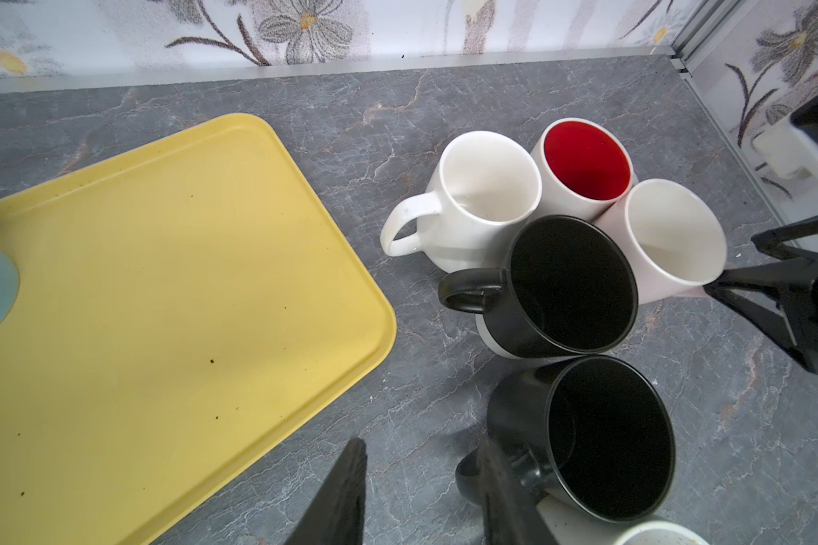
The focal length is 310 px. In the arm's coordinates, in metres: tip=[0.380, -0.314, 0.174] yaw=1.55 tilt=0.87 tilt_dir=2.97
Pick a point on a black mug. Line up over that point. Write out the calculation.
Black mug: at (606, 445)
Going straight down, the gripper lands at: (385, 429)
Gap right in the image ≈ 0.154 m
Gap up in the image ≈ -0.010 m
Image right, in the arm's axes = (cos(yaw), sin(yaw)) = (cos(1.55), sin(1.55)) = (0.021, 1.000)
Image up, in the arm's axes = (-sin(yaw), cos(yaw)) = (-1.000, 0.021)
Move = gap right · image right + gap up · image up = 0.154 · (0.021, 1.000) + (-0.010) · (-1.000, 0.021) = (0.013, 0.154) m
New position = tip + move = (0.380, -0.314) + (0.013, 0.154) = (0.393, -0.160) m
Distance to move = √(0.013² + 0.154²) = 0.155 m
Already lined up (within 0.02 m)? 0.155 ≥ 0.02, so no
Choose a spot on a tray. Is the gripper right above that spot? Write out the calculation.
Tray: at (162, 290)
Going straight down, the gripper lands at: (385, 429)
Gap right in the image ≈ -0.182 m
Gap up in the image ≈ 0.097 m
Image right, in the arm's axes = (cos(yaw), sin(yaw)) = (cos(1.55), sin(1.55)) = (0.021, 1.000)
Image up, in the arm's axes = (-sin(yaw), cos(yaw)) = (-1.000, 0.021)
Move = gap right · image right + gap up · image up = -0.182 · (0.021, 1.000) + 0.097 · (-1.000, 0.021) = (-0.101, -0.180) m
New position = tip + move = (0.380, -0.314) + (-0.101, -0.180) = (0.279, -0.494) m
Distance to move = √((-0.101)² + (-0.180)²) = 0.206 m
Lined up (within 0.02 m)? 0.206 ≥ 0.02, so no
